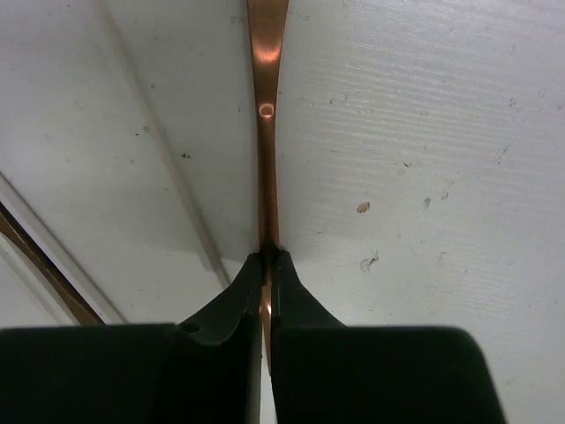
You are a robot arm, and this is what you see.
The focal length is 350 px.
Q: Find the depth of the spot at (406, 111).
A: Looks like 4.6in.
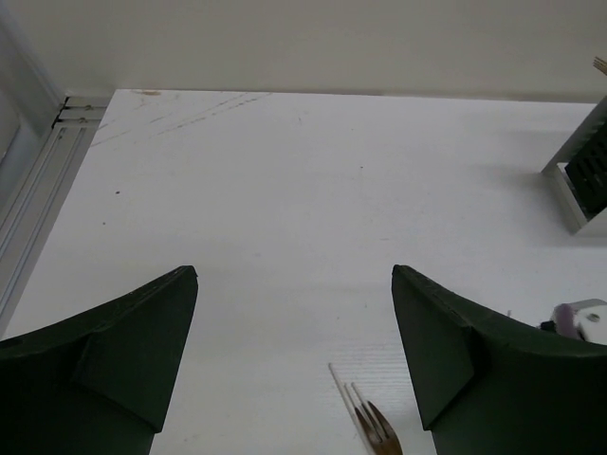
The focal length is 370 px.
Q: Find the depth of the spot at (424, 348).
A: Looks like 4.2in.
